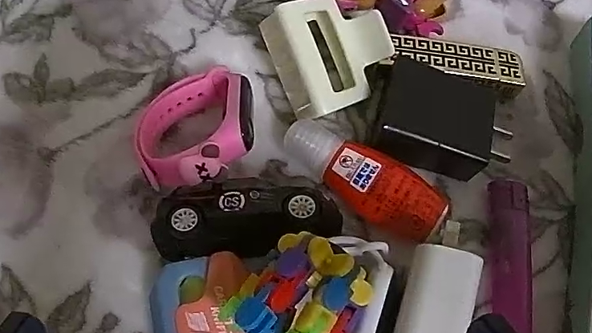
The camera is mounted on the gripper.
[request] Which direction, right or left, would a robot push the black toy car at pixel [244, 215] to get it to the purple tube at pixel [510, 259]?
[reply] Right.
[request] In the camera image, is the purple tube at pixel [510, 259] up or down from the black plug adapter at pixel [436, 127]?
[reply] Down.
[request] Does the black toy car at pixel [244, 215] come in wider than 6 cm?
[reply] No.
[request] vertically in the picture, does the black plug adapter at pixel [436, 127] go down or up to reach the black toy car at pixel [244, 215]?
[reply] Down.
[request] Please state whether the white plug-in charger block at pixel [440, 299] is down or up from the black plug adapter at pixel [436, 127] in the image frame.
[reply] Down.
